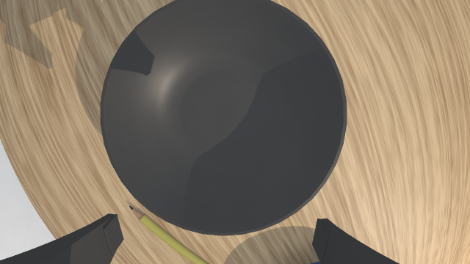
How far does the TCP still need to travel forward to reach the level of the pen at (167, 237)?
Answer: 108 millimeters
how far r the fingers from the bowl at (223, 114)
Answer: 121 millimeters
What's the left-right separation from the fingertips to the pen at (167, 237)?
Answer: left 65 millimeters
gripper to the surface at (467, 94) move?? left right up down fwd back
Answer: right 358 millimeters, up 84 millimeters, forward 119 millimeters
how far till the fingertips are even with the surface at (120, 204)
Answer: 116 millimeters
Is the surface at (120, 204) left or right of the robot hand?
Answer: left
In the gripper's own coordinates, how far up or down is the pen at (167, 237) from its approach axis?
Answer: down 92 millimeters
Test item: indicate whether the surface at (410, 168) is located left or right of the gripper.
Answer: right
